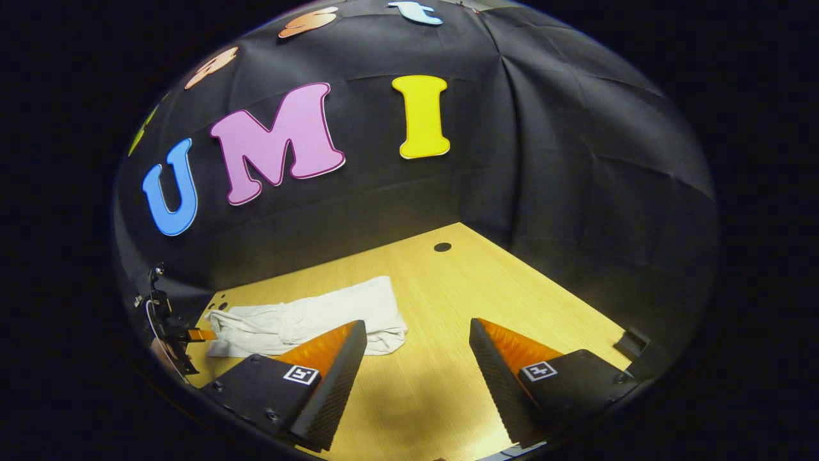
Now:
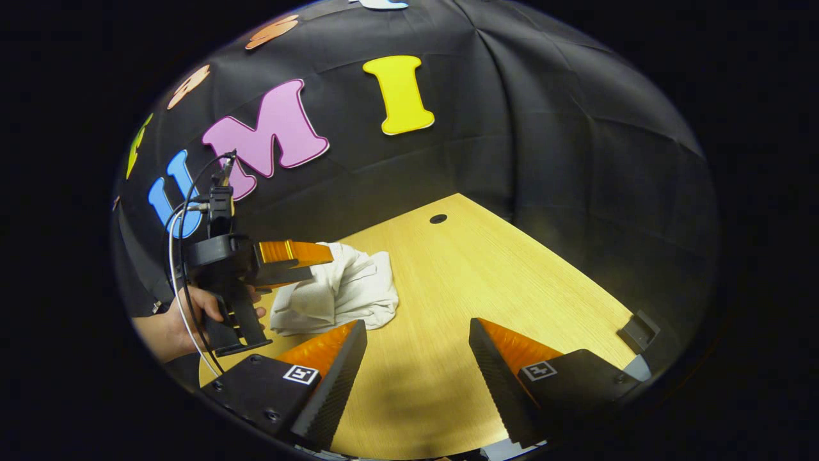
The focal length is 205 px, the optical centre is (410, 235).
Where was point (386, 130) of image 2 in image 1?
[403, 153]
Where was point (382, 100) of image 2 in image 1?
[404, 120]
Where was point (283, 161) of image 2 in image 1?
[294, 170]
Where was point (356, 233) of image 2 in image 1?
[358, 254]
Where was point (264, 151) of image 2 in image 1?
[276, 156]
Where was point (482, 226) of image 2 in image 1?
[486, 257]
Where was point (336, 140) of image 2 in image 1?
[352, 156]
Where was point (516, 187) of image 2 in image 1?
[514, 220]
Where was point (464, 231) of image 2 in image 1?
[468, 259]
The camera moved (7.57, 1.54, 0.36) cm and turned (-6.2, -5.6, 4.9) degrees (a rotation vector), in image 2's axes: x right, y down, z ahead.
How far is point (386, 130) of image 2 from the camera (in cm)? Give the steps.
In image 1: (403, 153)
Lens distortion: too large to triangulate
Depth ~ 52.8 cm
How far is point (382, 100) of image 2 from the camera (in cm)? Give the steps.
In image 1: (404, 120)
Lens distortion: too large to triangulate
Depth ~ 46.6 cm
